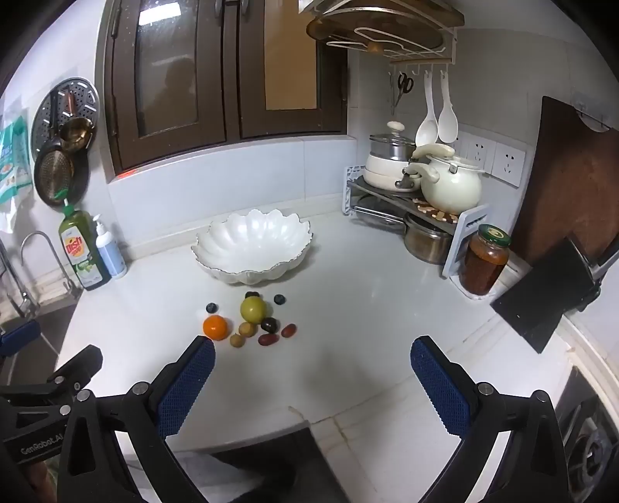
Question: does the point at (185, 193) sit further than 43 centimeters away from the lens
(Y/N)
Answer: Y

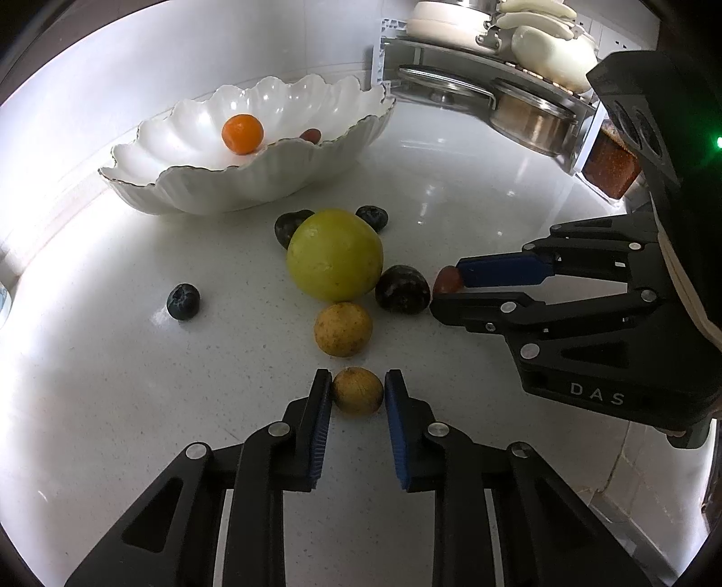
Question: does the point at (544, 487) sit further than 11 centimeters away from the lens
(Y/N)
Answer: N

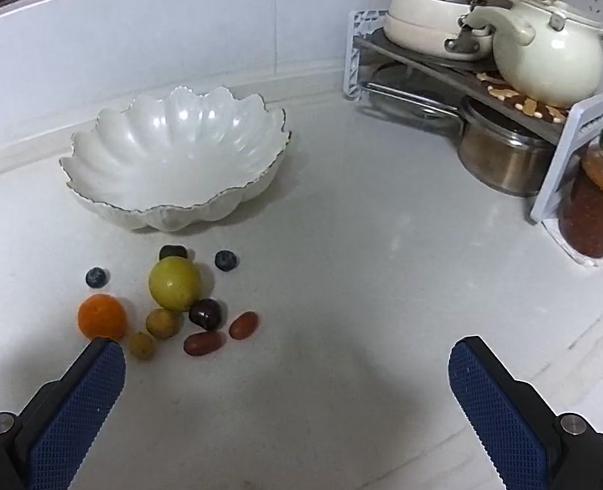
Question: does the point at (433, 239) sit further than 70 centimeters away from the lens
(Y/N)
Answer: N

